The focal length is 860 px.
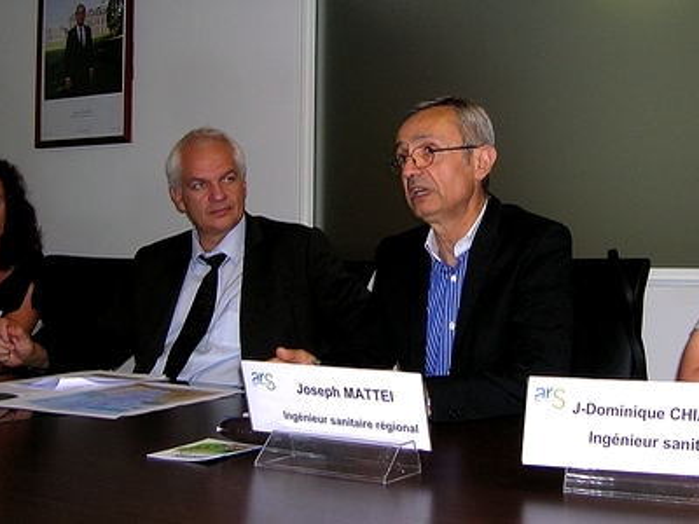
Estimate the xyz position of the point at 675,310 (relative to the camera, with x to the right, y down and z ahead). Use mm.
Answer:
(1056, 156, 2703)

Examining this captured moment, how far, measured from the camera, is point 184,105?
3834mm

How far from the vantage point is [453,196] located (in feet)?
6.26

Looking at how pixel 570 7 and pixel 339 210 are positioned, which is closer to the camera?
pixel 570 7

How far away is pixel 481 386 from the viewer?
4.81ft

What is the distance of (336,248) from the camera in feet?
11.2

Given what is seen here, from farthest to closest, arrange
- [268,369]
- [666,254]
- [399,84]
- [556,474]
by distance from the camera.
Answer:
[399,84]
[666,254]
[268,369]
[556,474]

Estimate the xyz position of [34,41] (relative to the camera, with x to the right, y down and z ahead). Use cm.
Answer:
(-159, -112, 447)

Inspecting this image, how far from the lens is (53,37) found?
171 inches

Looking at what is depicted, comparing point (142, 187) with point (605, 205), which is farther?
point (142, 187)

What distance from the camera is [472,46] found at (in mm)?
3043

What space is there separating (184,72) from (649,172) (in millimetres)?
2109

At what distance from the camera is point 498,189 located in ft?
9.74

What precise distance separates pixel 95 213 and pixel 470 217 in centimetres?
268

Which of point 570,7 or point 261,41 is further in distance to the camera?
point 261,41

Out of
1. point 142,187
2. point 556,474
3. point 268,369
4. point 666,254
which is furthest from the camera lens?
point 142,187

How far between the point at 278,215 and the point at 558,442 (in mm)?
2643

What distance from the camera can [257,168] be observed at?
11.7ft

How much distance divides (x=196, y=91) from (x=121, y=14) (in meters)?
0.61

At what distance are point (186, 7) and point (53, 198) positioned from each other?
3.96 feet

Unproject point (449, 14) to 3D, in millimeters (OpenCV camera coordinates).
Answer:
(367, -903, 3104)

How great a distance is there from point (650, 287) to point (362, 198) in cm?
116

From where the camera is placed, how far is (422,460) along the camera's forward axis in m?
1.09
